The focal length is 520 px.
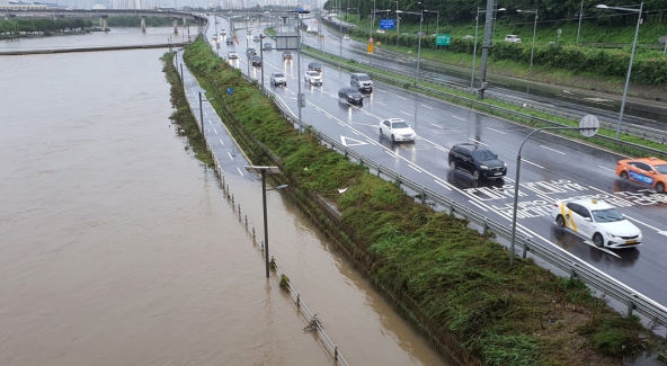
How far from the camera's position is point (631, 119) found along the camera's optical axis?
4276cm

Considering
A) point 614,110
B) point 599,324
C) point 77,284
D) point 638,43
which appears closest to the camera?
point 599,324

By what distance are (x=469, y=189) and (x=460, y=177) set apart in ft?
6.47

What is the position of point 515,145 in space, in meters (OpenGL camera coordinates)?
(11.69, 2.41, -33.76)

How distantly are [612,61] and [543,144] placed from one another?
1175 inches

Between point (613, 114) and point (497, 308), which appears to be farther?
point (613, 114)

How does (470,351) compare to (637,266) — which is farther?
(637,266)

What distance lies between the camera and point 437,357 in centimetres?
1642

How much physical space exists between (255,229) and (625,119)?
32.7 m

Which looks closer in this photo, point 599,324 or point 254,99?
point 599,324

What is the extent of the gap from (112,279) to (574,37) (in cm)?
7048

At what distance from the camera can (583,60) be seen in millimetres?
60432

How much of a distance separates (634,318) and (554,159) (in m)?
17.8

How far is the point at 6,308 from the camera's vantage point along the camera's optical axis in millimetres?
19735

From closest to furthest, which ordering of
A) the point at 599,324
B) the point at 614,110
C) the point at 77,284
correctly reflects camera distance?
the point at 599,324, the point at 77,284, the point at 614,110

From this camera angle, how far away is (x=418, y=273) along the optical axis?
18.5 metres

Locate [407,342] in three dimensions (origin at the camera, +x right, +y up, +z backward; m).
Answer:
(2.44, -5.32, -17.40)

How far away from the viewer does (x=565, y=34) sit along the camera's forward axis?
7423 cm

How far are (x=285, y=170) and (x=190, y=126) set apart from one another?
19233 millimetres

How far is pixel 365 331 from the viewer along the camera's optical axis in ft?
59.5

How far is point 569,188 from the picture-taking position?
1013 inches

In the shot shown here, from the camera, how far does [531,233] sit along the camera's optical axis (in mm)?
20781

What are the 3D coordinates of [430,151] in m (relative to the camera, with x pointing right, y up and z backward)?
(6.18, 2.02, -33.10)
